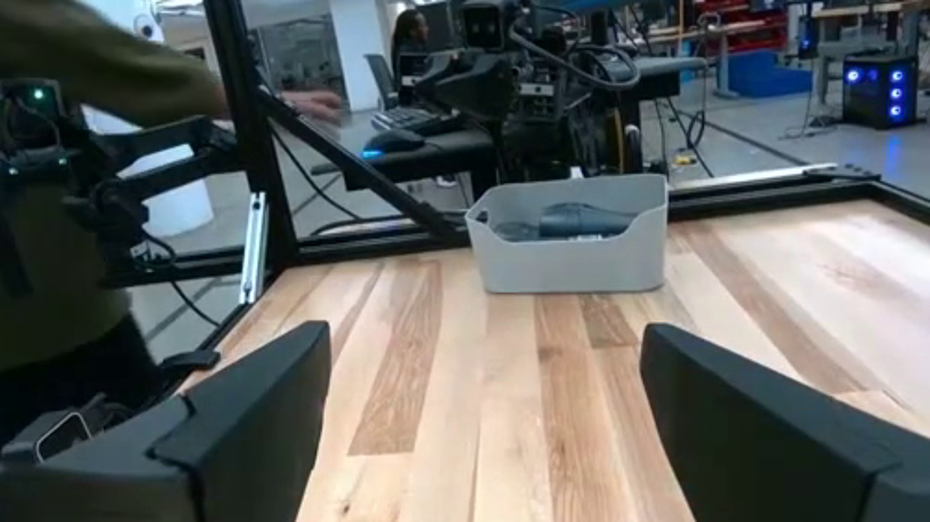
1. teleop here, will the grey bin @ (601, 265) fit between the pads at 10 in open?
Yes
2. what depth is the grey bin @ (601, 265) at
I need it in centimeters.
Depth: 58.1 cm.
